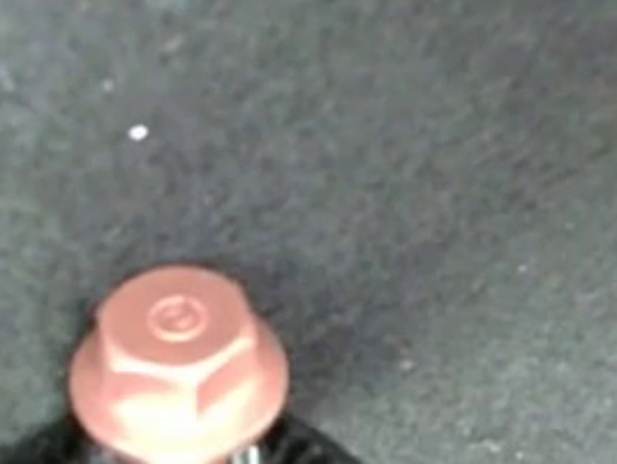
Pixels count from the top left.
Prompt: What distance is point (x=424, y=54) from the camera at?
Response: It's 116 millimetres away.

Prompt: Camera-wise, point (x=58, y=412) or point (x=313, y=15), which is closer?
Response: Point (x=313, y=15) is the nearer one.

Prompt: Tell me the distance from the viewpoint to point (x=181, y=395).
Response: Close to 110 millimetres.

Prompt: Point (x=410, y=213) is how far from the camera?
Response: I'd say 128 millimetres.

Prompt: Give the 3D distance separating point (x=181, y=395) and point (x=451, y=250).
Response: Straight line: 42 millimetres.

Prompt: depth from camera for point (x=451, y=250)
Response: I'd estimate 133 millimetres.

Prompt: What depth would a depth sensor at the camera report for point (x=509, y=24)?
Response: I'd estimate 116 millimetres.

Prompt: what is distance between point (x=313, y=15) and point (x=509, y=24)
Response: roughly 23 millimetres

